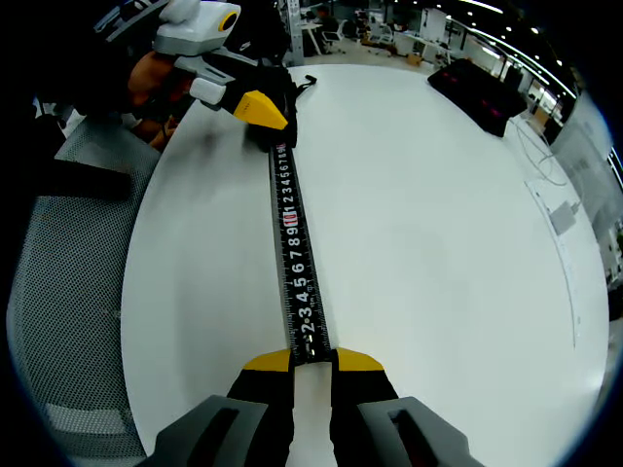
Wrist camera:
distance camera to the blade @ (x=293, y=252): 13.2 cm
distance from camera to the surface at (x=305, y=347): 10.4 cm
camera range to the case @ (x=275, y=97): 16.5 cm
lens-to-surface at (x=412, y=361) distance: 11.6 cm
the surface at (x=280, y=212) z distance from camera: 15.2 cm
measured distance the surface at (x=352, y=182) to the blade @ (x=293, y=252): 8.8 cm
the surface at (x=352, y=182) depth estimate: 17.5 cm
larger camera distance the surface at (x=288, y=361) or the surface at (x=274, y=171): the surface at (x=274, y=171)
